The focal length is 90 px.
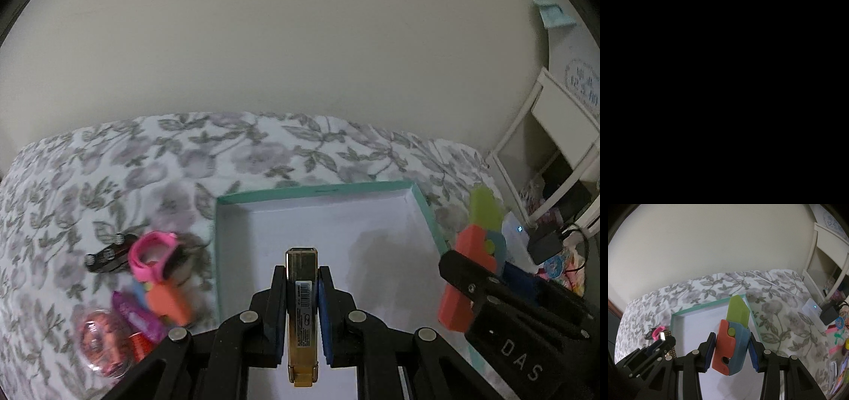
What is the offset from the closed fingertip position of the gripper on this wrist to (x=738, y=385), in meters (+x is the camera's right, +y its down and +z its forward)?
(0.017, 0.131, 0.027)

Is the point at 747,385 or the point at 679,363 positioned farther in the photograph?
the point at 747,385

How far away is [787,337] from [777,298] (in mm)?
126

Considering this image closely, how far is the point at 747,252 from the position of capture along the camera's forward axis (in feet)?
0.991

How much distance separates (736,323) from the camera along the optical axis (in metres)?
0.103

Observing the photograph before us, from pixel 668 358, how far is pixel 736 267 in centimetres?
37.8

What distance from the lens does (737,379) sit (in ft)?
0.538

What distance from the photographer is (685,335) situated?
23.7cm

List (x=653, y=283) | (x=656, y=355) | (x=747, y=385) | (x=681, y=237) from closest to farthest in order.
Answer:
(x=656, y=355) < (x=747, y=385) < (x=681, y=237) < (x=653, y=283)

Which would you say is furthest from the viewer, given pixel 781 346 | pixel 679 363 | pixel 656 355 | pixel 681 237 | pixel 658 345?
pixel 681 237

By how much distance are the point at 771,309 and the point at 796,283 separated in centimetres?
18.1

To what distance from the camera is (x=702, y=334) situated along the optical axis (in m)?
0.234

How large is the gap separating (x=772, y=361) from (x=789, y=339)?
18.1cm

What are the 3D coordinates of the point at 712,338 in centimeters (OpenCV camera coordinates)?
(-2.0, 3.2, 10.0)

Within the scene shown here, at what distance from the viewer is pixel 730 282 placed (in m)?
0.322

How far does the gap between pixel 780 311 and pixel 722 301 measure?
6.60 inches

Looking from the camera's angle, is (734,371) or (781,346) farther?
(781,346)

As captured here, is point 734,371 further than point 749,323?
No

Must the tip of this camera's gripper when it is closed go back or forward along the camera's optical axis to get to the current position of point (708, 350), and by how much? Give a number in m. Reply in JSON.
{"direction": "back", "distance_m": 0.048}

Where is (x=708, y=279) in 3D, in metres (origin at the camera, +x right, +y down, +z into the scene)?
(-0.087, -0.119, 0.346)

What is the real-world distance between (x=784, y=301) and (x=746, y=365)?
0.705ft

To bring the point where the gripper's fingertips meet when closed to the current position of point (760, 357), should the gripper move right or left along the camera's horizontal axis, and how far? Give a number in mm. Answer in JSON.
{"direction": "right", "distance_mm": 25}

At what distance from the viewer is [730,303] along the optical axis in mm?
116

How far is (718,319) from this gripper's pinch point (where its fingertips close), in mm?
124

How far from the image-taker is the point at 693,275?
37.7 centimetres

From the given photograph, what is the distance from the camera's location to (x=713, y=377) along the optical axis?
17.2 cm

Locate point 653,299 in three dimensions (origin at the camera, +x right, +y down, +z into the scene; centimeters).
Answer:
(-39.7, -5.9, 35.7)
